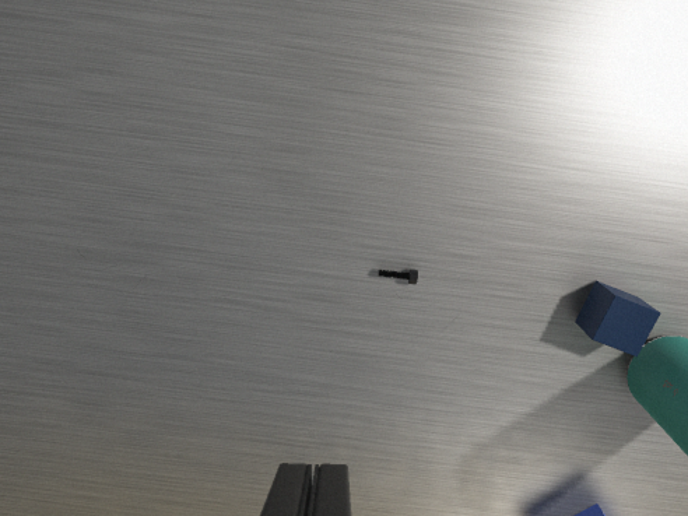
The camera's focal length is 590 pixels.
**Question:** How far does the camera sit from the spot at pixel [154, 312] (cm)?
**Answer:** 38.7 centimeters

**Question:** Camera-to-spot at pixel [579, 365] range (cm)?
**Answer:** 38.5 centimeters

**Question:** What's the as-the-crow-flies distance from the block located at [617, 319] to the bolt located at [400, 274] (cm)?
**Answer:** 13.1 centimeters

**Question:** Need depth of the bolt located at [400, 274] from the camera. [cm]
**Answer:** 36.7 centimeters

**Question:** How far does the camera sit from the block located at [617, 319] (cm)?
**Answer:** 34.4 centimeters

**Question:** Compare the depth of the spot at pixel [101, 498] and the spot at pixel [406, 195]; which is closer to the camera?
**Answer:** the spot at pixel [406, 195]

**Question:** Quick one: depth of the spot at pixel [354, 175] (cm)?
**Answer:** 35.9 centimeters

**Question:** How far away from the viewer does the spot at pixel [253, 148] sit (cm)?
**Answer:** 35.7 centimeters

